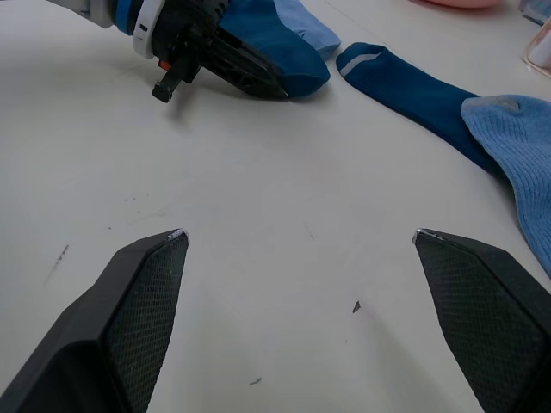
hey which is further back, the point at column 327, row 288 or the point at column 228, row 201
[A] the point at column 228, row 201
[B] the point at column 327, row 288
A
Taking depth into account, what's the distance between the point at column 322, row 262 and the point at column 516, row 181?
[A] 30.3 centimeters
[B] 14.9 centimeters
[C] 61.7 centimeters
B
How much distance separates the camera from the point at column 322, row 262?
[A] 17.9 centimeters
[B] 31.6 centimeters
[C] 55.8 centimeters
A
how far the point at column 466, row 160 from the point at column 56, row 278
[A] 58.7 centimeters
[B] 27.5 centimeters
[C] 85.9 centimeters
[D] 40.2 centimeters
B
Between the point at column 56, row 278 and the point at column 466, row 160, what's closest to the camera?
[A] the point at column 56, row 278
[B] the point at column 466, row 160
A
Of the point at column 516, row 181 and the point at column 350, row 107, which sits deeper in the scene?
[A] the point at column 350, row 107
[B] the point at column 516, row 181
A
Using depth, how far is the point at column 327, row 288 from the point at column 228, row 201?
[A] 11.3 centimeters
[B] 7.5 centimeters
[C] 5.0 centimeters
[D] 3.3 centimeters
B
